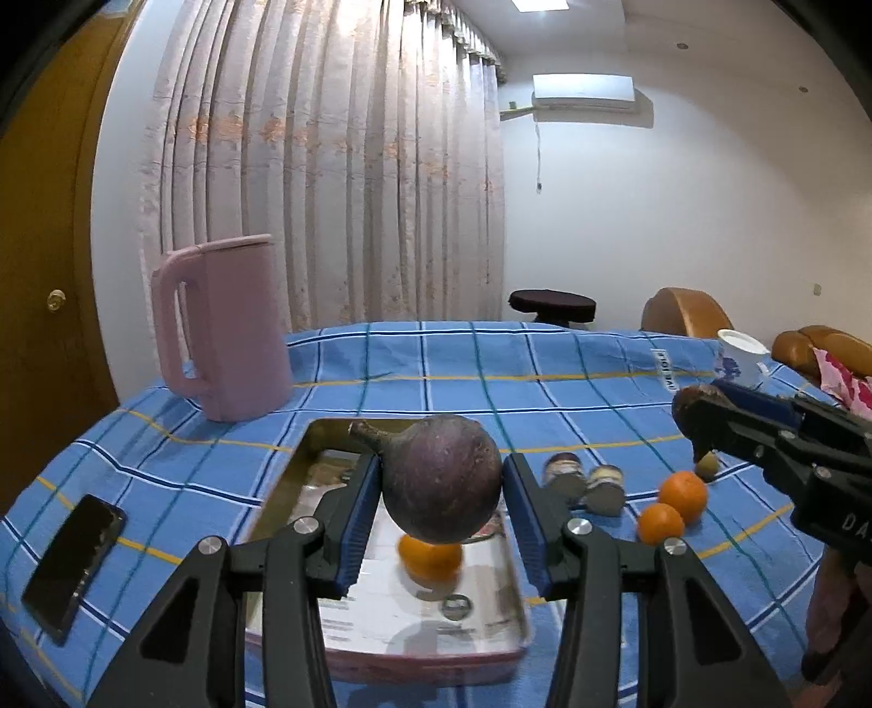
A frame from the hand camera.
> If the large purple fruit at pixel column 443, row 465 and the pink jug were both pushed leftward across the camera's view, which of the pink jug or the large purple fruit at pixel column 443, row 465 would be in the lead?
The pink jug
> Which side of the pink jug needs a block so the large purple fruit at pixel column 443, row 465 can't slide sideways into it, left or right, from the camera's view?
Right
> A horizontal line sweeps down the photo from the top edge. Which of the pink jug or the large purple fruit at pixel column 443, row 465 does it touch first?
The pink jug
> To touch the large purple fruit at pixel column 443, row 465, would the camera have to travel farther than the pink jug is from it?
No
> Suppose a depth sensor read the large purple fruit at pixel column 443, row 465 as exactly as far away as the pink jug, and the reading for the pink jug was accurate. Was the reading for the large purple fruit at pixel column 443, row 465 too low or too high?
Too high
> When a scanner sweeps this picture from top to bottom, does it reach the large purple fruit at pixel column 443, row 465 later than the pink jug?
Yes
